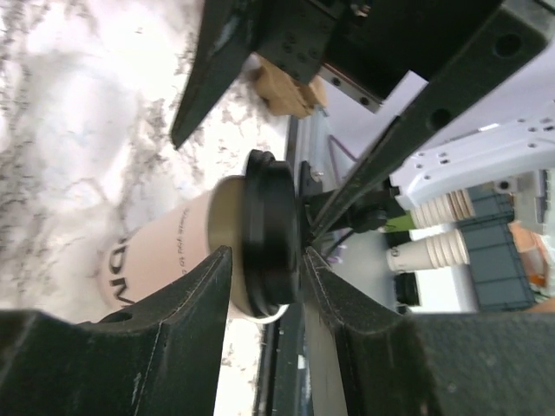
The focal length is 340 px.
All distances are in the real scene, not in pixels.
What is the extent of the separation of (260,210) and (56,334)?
129 mm

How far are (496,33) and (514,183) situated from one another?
0.788m

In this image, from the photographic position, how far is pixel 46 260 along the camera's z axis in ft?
0.667

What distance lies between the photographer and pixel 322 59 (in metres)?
0.183

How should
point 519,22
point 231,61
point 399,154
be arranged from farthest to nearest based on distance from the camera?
point 231,61 → point 399,154 → point 519,22

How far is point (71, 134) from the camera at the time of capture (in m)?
0.237

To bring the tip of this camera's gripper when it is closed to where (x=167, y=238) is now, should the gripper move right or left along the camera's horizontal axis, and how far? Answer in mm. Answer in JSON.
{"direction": "left", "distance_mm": 57}

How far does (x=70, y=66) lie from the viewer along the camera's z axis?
9.84 inches

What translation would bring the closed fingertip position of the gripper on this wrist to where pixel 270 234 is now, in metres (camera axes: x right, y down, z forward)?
(0.002, -0.008, 0.013)

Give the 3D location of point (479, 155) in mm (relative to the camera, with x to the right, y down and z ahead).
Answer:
(230, -65, 387)

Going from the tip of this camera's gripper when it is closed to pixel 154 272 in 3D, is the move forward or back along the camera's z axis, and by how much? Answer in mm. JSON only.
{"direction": "forward", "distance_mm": 43}

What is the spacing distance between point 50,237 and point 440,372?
0.777 ft

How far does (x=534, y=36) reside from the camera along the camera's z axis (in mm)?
110

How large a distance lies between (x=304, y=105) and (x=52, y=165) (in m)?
0.354

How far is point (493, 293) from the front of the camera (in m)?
2.104

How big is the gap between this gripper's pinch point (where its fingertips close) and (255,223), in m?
0.019

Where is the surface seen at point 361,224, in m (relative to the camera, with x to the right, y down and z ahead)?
(0.111, 0.016, 0.464)

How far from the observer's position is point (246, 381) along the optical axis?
0.327 meters

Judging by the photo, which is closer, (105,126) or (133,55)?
(105,126)

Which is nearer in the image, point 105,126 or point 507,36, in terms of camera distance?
point 507,36

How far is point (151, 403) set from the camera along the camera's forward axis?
0.207ft

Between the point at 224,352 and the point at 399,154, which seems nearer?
the point at 399,154

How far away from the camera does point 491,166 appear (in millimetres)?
381

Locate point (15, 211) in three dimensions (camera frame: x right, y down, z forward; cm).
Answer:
(-15.4, -0.1, 19.5)

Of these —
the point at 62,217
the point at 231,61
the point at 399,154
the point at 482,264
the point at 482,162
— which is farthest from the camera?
the point at 482,264

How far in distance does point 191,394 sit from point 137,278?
137 mm

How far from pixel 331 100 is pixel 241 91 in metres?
0.307
